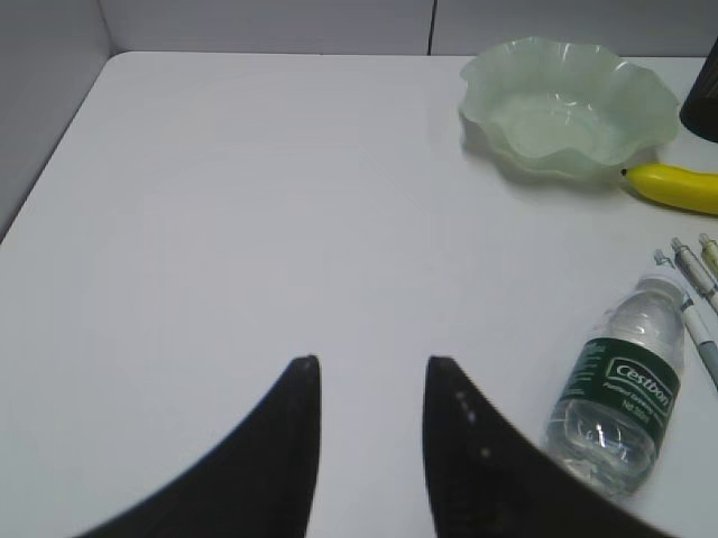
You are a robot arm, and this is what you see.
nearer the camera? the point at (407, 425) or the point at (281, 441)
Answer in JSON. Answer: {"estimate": "point at (281, 441)"}
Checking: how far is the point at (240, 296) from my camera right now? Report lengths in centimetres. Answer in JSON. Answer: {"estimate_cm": 43.7}
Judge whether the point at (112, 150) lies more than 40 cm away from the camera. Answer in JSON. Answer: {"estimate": true}
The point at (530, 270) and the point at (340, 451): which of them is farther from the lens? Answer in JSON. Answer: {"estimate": "point at (530, 270)"}
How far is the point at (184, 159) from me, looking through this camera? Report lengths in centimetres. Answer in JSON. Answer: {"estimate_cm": 55.3}
